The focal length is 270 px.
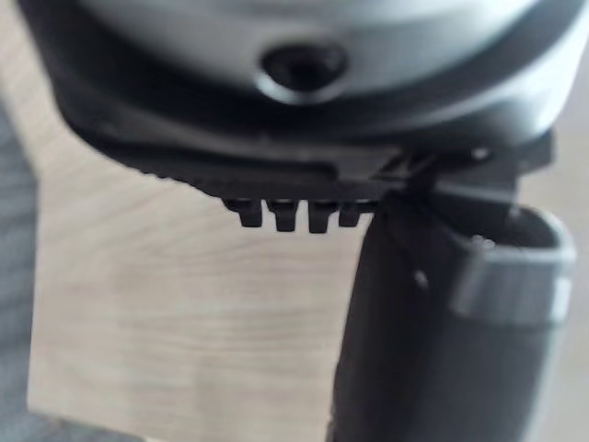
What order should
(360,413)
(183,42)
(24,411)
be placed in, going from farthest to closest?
(24,411), (360,413), (183,42)

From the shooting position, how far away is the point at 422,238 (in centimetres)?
5.4

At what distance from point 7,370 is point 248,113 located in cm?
67.4

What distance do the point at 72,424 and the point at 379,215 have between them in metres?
0.72

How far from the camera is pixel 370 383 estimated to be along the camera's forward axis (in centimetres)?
5.9

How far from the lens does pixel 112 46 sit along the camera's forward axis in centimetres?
3.8

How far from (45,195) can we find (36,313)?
22.2cm

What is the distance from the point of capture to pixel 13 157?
19.53 inches

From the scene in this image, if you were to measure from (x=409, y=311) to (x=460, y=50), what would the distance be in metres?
0.04

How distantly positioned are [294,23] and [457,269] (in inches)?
1.84

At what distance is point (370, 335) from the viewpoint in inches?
2.30

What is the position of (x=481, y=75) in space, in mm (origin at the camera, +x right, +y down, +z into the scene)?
(28, -26, 44)

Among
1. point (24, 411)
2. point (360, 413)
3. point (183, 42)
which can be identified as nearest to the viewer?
point (183, 42)

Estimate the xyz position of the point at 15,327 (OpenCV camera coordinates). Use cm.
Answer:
(-50.4, 15.2, 46.5)

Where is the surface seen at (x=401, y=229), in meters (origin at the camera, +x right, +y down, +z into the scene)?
(0.020, -0.002, 0.058)

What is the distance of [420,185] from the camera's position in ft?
0.19

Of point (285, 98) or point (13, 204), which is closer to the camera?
point (285, 98)

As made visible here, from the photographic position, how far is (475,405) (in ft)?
0.14

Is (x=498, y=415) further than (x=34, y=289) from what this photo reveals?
No

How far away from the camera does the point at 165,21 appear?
1.68 inches

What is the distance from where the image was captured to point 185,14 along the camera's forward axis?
4.5 centimetres

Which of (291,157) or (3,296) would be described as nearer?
(291,157)
